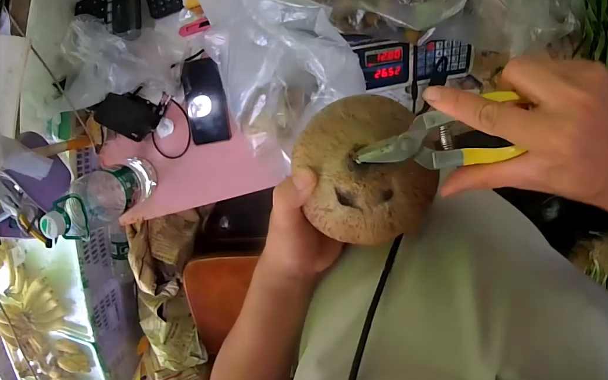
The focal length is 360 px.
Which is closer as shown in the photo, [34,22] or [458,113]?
[458,113]

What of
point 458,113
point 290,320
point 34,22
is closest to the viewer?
point 458,113

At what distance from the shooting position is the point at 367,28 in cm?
50.2

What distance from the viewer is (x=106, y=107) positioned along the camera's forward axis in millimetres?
545

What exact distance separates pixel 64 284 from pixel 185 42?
0.95m

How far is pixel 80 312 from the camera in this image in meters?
1.04

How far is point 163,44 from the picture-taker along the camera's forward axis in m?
0.61

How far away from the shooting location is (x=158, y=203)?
2.299 ft

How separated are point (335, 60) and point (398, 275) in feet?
0.76

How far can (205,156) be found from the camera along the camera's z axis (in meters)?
0.68

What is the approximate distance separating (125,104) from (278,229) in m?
0.42

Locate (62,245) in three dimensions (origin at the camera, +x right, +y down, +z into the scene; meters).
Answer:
(-0.786, 0.198, 0.975)

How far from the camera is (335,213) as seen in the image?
0.27 m

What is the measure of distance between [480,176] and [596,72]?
0.11m

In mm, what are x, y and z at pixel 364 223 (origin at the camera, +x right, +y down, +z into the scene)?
(46, 26, 271)

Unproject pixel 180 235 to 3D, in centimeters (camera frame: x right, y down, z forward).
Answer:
(-41.5, 15.7, 116.3)

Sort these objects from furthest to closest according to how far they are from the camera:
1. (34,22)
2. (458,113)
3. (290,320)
(34,22) → (290,320) → (458,113)

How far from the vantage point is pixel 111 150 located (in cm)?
67.1

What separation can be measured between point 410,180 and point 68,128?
652 mm

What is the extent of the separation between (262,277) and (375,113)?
18.9cm

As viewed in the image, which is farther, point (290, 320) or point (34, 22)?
point (34, 22)

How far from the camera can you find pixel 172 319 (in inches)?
45.92
